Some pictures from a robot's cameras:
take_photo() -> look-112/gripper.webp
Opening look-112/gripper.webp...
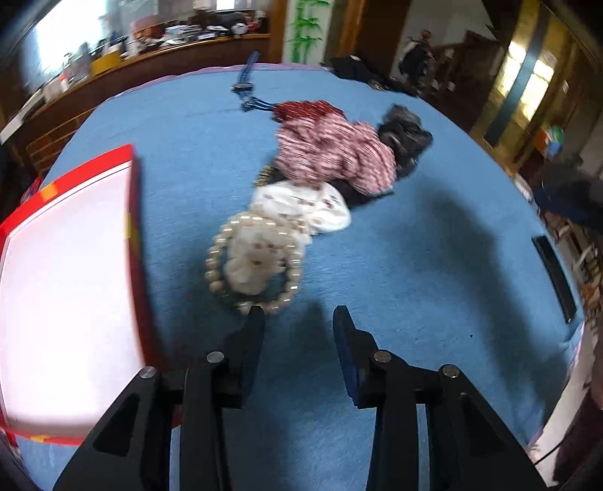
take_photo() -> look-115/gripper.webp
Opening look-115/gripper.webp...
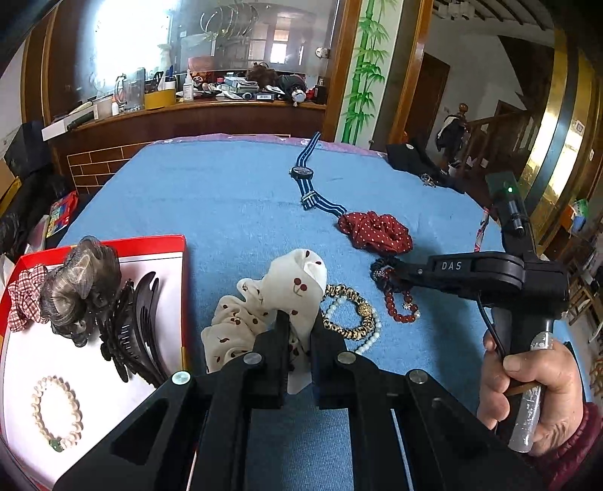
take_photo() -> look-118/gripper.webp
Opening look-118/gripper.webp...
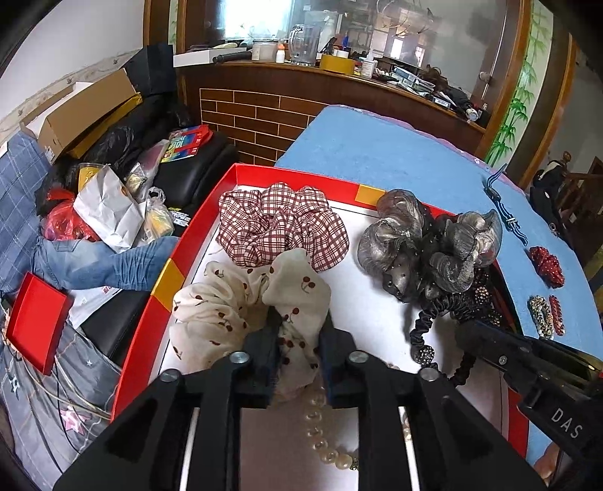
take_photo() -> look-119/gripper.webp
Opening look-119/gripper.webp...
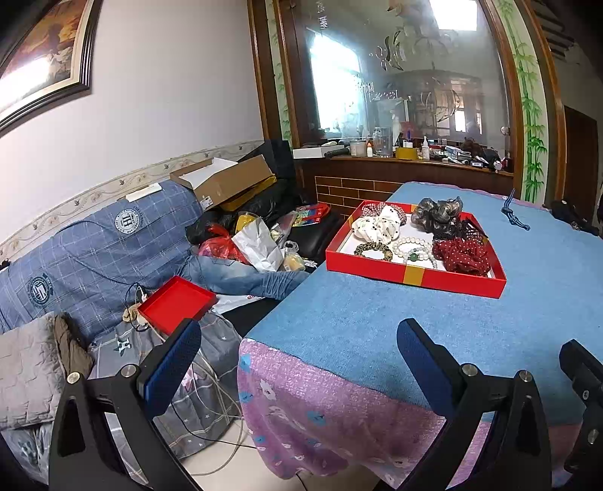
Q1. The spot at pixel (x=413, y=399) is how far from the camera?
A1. 0.148m

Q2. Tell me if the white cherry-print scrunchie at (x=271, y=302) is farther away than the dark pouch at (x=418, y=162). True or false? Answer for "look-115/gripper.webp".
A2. False

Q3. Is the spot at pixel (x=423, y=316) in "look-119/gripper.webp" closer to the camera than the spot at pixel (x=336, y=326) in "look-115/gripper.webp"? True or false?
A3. False

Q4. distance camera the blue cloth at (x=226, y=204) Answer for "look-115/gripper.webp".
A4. 0.310m

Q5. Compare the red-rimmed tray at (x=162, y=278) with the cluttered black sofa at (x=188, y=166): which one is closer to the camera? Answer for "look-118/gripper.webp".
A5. The red-rimmed tray

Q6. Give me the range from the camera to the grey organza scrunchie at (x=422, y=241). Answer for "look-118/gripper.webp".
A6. 0.136m

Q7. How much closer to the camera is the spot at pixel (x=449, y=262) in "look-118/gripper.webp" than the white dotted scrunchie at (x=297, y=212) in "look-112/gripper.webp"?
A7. 0.043m

